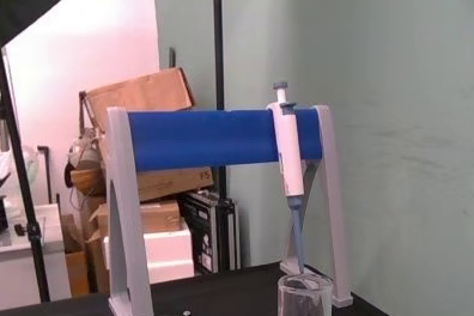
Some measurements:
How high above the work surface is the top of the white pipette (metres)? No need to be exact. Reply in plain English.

Its top is 0.27 meters up.

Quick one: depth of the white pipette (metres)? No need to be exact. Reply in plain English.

Approximately 0.59 meters.

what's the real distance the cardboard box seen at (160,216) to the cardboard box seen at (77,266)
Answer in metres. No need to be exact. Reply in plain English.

Estimated: 0.52 meters.

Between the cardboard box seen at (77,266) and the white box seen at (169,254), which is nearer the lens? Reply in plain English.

The white box is nearer the lens.

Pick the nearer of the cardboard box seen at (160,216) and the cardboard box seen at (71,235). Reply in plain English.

The cardboard box seen at (160,216).

